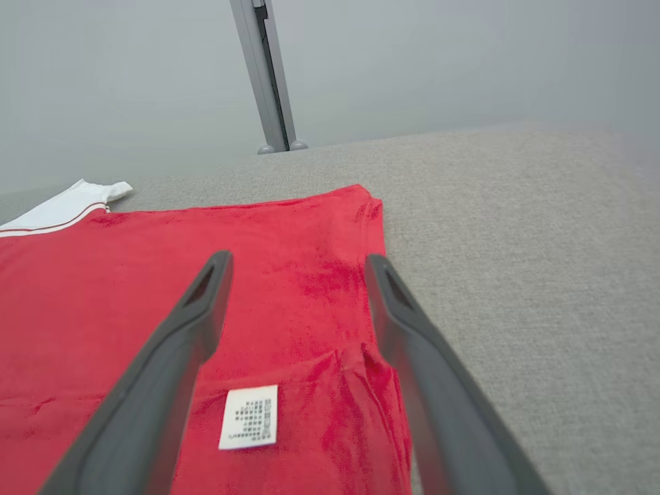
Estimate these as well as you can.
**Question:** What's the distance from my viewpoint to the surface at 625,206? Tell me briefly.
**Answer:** In this image, the depth of the surface at 625,206 is roughly 261 mm.

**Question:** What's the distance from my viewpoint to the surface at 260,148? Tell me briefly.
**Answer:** In this image, the depth of the surface at 260,148 is roughly 688 mm.

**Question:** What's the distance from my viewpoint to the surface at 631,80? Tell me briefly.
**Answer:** In this image, the depth of the surface at 631,80 is roughly 591 mm.

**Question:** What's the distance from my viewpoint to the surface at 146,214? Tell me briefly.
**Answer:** In this image, the depth of the surface at 146,214 is roughly 312 mm.

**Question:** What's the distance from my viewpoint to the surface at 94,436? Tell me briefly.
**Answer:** In this image, the depth of the surface at 94,436 is roughly 51 mm.

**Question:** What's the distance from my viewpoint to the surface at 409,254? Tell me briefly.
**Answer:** In this image, the depth of the surface at 409,254 is roughly 241 mm.

